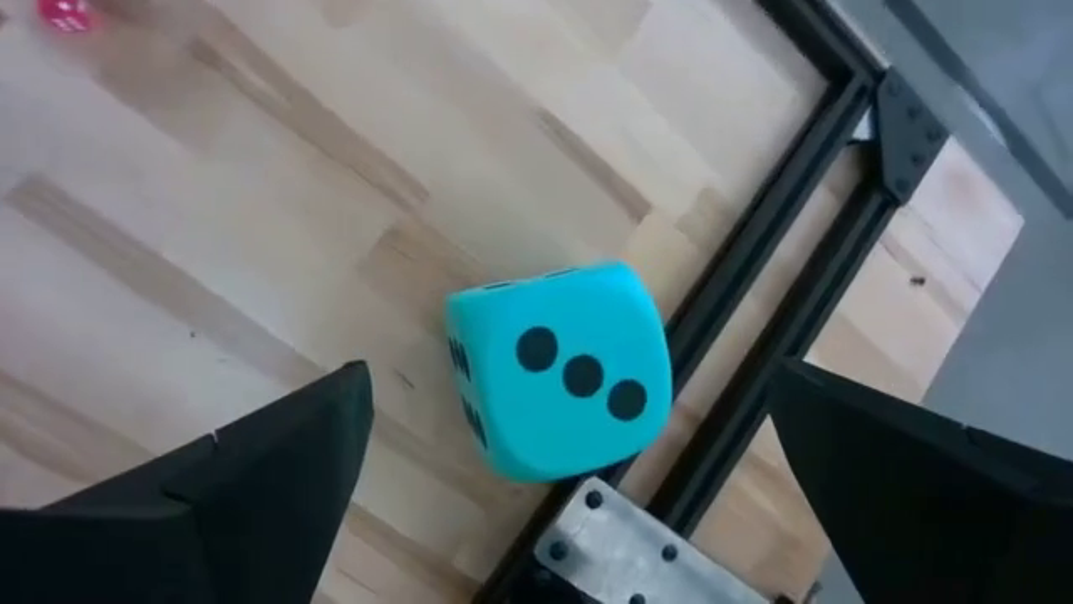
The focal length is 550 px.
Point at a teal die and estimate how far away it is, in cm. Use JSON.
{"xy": [560, 358], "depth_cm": 21.0}
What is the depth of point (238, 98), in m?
0.250
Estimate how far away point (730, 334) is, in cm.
31.2
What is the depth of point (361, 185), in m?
0.265
